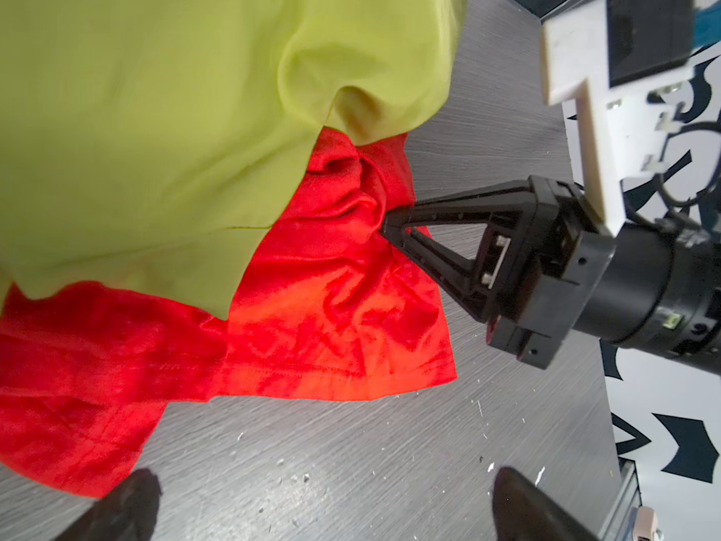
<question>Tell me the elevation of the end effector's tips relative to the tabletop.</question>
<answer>107 millimetres</answer>
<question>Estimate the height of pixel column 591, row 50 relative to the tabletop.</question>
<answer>150 millimetres</answer>
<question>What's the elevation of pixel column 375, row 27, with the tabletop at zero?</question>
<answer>106 millimetres</answer>
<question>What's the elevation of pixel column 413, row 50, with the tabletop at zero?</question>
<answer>107 millimetres</answer>
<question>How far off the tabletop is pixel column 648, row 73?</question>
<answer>164 millimetres</answer>
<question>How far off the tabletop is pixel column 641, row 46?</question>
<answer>163 millimetres</answer>
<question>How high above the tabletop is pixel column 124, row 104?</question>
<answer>94 millimetres</answer>
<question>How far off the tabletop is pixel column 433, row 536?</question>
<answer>0 millimetres</answer>
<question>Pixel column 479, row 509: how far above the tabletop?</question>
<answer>0 millimetres</answer>
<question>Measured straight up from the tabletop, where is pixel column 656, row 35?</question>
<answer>168 millimetres</answer>
